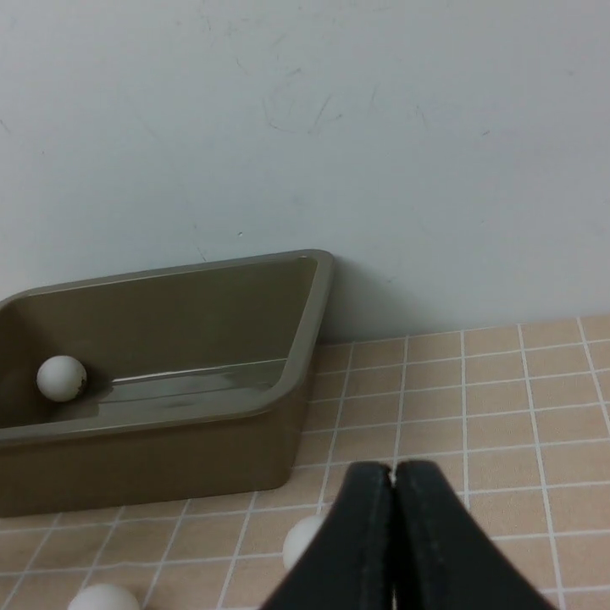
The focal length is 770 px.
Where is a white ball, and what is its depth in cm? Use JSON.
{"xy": [63, 374], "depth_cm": 65.7}
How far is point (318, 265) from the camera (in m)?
0.611
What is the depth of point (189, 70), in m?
0.578
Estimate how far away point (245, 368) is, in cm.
66.9
